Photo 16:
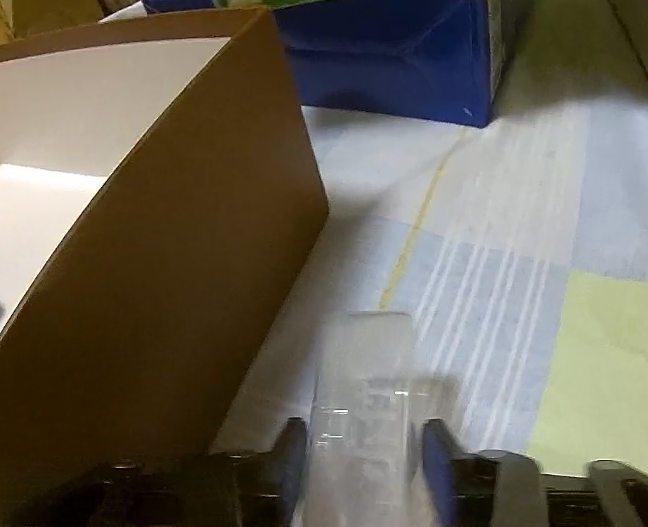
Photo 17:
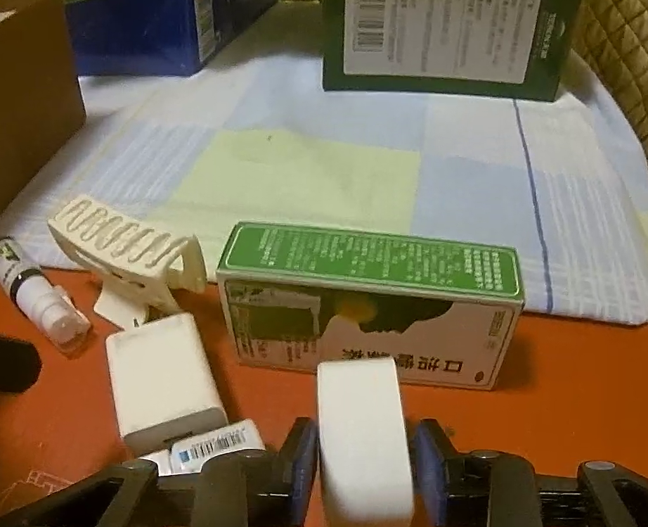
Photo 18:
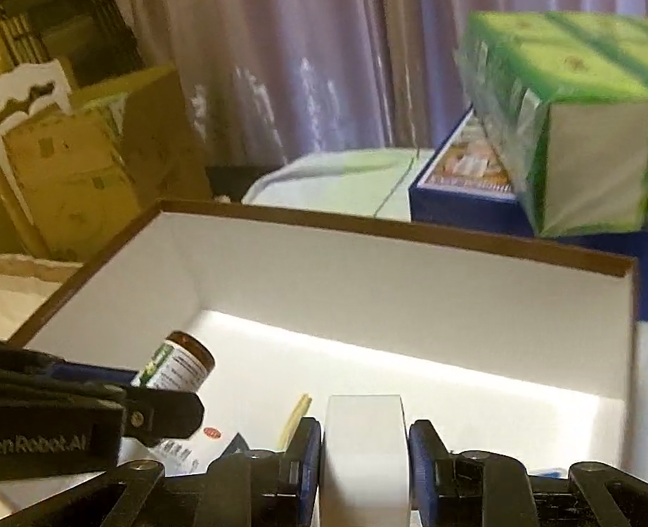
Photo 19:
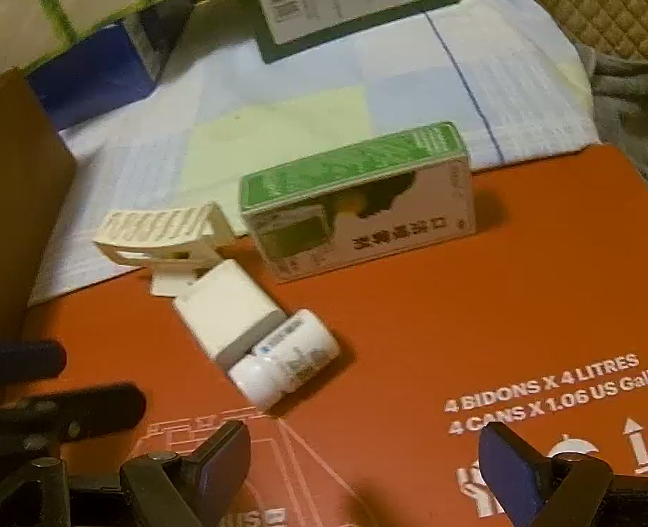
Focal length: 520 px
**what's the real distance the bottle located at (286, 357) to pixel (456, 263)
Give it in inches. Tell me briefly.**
Best guess: 4.1 in.

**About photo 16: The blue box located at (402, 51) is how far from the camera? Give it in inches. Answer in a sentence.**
The camera is 10.7 in from the blue box located at (402, 51).

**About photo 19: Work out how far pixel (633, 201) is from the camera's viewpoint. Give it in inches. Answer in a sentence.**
It's about 10.5 in away.

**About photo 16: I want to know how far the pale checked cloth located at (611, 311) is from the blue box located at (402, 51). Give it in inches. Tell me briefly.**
Approximately 6.8 in.

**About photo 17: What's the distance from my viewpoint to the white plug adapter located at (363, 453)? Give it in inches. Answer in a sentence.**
I'd say 5.1 in.

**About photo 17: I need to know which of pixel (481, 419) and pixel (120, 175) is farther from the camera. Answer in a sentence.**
Pixel (120, 175) is more distant.

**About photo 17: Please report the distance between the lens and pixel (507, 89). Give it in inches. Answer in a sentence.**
I'd say 16.1 in.

